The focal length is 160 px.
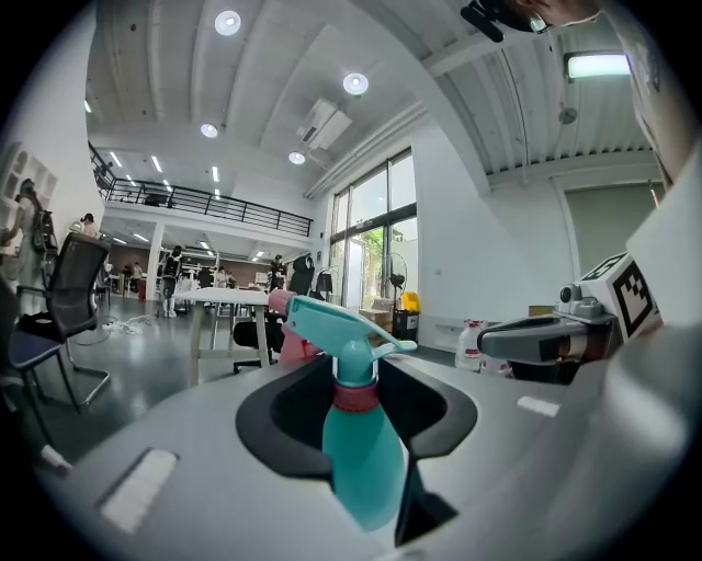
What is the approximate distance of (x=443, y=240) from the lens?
8.264 feet

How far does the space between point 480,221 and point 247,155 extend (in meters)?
7.437

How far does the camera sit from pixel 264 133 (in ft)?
13.603

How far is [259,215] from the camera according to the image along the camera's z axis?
5.200 m

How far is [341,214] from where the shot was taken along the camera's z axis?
5.499 metres

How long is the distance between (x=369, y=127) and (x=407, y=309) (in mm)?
5092

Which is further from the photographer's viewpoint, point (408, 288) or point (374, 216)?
point (374, 216)

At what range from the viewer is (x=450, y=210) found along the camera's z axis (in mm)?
2443

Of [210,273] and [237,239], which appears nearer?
[210,273]

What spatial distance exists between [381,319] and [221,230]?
17.761 ft

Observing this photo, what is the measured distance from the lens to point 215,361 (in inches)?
50.71

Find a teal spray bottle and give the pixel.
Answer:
(362, 460)

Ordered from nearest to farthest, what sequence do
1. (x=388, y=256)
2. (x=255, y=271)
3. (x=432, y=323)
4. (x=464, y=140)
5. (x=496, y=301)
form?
(x=464, y=140), (x=496, y=301), (x=432, y=323), (x=388, y=256), (x=255, y=271)

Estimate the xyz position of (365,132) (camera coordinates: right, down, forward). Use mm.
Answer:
(378, -4344, 3998)

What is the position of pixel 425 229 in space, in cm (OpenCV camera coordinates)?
(129.9, -86.5, 279.6)

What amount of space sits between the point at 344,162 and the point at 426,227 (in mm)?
3456

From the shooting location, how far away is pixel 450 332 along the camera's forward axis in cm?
221.9

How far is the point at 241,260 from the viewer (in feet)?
25.137
